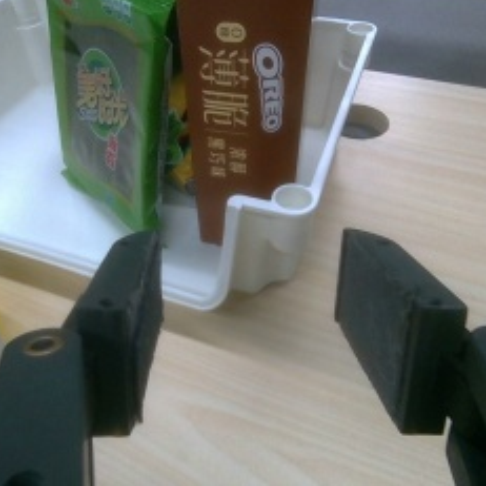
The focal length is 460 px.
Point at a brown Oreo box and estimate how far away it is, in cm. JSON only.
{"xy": [245, 19], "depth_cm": 17.6}
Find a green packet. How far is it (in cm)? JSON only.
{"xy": [112, 17], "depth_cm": 22.2}
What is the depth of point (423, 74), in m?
1.638
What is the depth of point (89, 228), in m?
0.297
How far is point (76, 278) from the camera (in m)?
0.272
